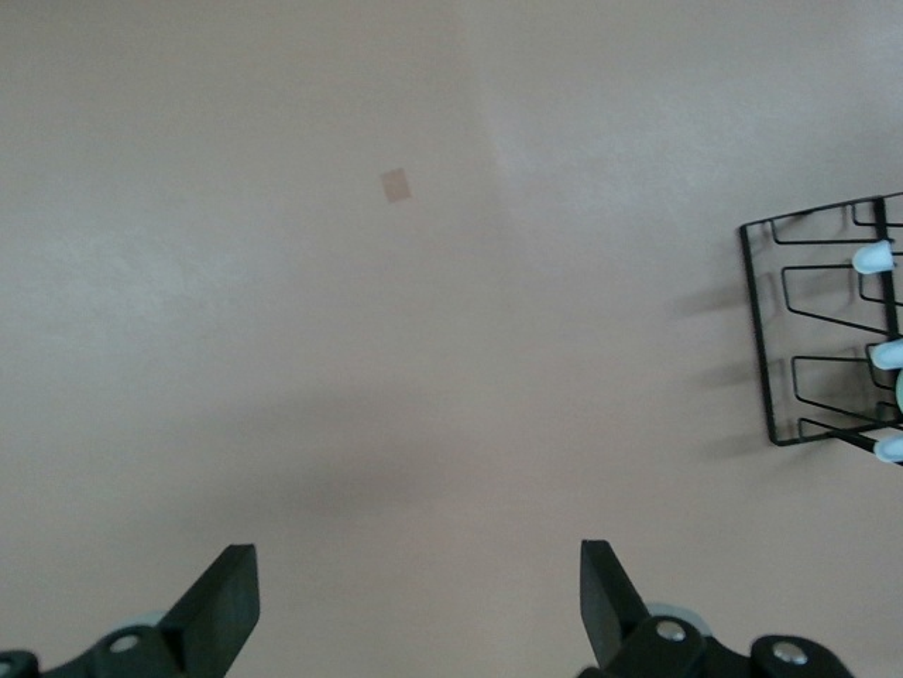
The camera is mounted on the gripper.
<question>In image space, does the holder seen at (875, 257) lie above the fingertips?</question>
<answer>yes</answer>
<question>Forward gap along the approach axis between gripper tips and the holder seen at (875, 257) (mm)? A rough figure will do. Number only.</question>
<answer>228</answer>
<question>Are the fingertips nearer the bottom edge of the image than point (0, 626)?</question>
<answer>no</answer>
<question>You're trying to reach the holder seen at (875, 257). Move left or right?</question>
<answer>right</answer>
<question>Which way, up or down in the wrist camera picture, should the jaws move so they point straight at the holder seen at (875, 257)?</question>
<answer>up</answer>
